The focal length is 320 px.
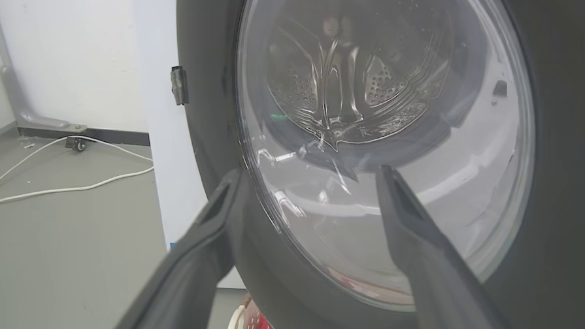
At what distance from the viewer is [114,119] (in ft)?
3.705

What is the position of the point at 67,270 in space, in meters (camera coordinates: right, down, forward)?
(-0.472, 0.223, 0.720)

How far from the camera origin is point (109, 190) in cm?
95.5

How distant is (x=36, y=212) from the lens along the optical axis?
2.840 feet

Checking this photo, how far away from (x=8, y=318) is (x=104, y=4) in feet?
2.613

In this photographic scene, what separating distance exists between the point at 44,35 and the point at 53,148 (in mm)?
360

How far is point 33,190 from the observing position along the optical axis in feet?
3.084

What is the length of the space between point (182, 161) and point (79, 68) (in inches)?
30.88

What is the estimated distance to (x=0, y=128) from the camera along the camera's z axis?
1.055 m

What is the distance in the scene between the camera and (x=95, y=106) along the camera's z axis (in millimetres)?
1106

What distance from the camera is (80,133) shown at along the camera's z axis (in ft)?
3.692

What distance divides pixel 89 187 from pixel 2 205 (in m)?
0.196

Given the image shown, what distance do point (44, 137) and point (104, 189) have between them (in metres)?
0.396

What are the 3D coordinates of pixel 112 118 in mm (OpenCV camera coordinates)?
(-599, -156, 1127)

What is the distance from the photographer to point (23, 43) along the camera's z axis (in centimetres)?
100.5

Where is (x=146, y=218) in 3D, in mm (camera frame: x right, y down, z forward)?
(-372, 137, 865)

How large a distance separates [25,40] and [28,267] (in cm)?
69.3

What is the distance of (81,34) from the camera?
0.983m
